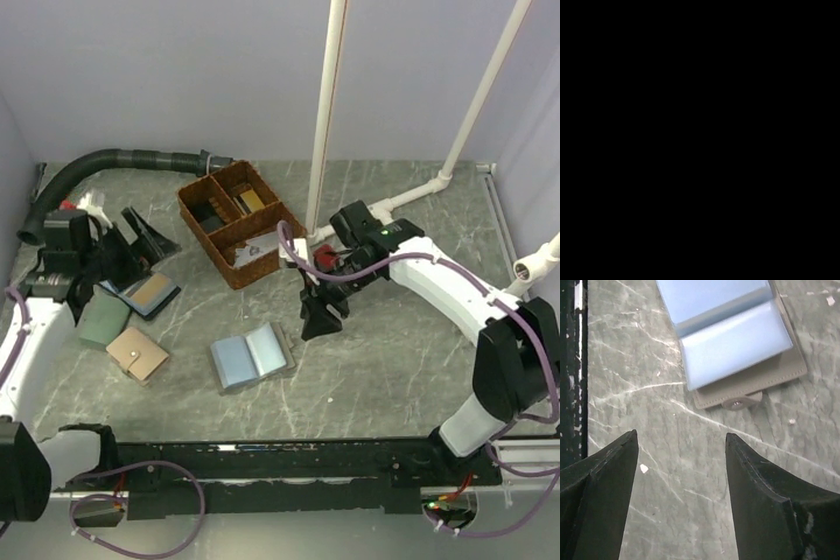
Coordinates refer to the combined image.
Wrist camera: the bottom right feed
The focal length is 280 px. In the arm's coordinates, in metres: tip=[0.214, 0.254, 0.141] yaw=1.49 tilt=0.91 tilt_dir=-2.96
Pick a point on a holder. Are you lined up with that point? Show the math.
Holder: at (734, 341)
Going straight down, the gripper lands at: (727, 422)
Gap right in the image ≈ 0.012 m
Gap up in the image ≈ 0.074 m
Image right, in the arm's axes = (cos(yaw), sin(yaw)) = (cos(1.49), sin(1.49)) = (0.081, 0.997)
Image up, in the arm's axes = (-sin(yaw), cos(yaw)) = (-0.997, 0.081)
Move = gap right × image right + gap up × image up = 0.012 × (0.081, 0.997) + 0.074 × (-0.997, 0.081) = (-0.073, 0.018) m
Goal = tip + move = (0.214, 0.254) + (-0.073, 0.018) = (0.141, 0.272) m
Length of the move = √((-0.073)² + 0.018²) = 0.075 m
Lined up (within 0.02 m)? 0.075 ≥ 0.02, so no
